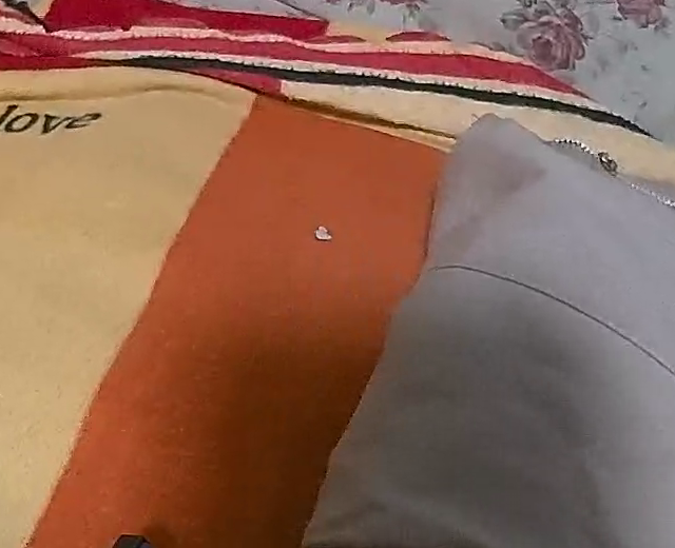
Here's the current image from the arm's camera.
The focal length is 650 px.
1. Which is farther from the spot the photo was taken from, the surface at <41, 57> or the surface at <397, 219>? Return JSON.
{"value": "surface at <41, 57>"}
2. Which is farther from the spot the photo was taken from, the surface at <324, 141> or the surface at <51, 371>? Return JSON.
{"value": "surface at <324, 141>"}
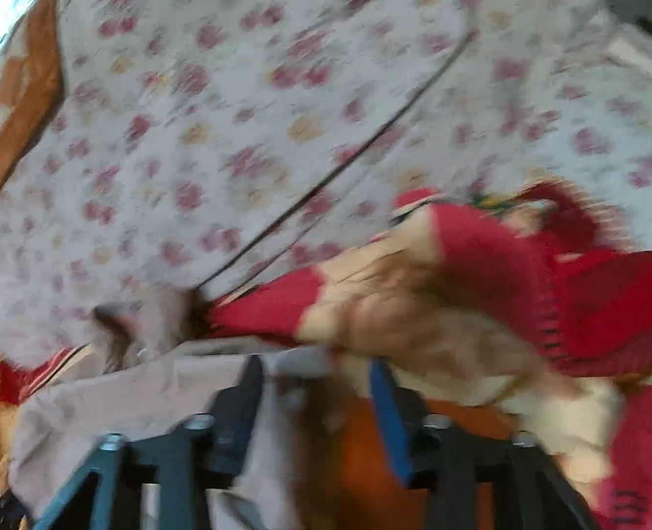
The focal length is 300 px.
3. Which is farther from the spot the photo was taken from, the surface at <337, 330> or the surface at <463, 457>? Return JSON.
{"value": "surface at <337, 330>"}
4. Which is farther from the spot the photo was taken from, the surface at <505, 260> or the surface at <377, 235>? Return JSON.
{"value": "surface at <377, 235>"}
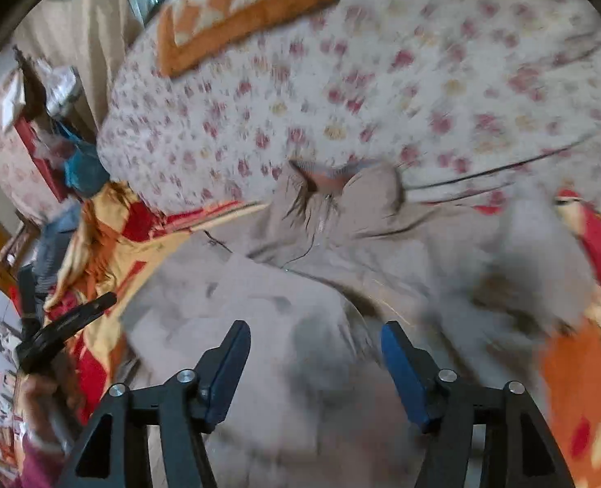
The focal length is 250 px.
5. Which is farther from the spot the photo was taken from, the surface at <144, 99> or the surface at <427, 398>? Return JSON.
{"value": "surface at <144, 99>"}
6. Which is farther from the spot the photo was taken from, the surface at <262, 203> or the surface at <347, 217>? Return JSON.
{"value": "surface at <262, 203>"}
